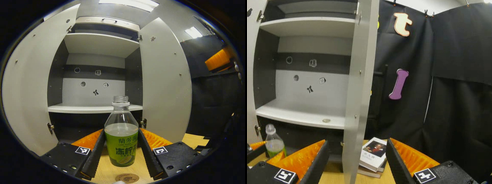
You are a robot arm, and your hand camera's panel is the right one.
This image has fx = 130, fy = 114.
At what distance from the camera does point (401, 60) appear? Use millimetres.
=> about 1030 millimetres
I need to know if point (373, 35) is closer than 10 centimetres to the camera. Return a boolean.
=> false
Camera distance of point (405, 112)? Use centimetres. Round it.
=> about 116 centimetres
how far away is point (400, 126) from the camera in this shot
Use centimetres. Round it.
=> about 118 centimetres
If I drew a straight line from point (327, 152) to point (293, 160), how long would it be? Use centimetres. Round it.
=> about 5 centimetres
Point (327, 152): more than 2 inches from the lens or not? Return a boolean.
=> true
